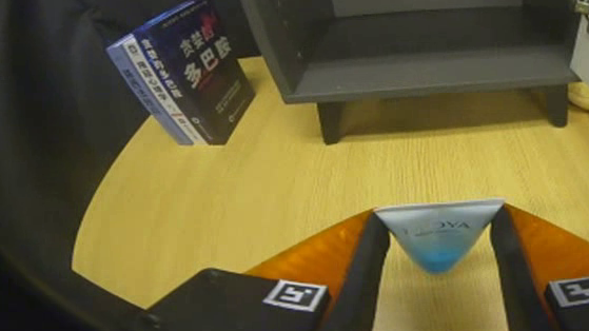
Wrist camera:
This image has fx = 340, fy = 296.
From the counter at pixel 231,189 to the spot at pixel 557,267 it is 47.7 cm.
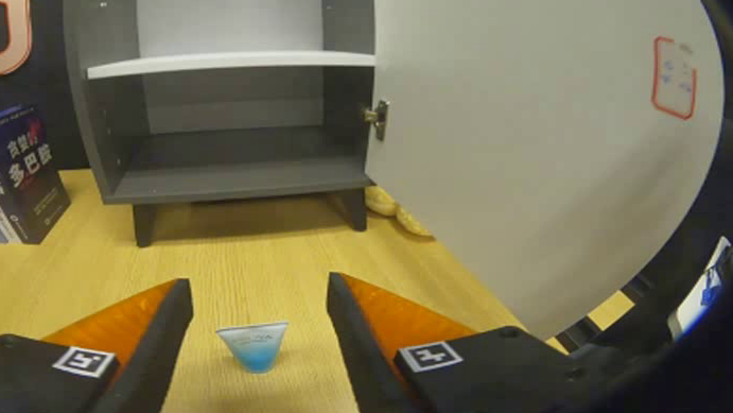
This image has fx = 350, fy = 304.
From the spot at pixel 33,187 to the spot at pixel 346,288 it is 60.5 cm.
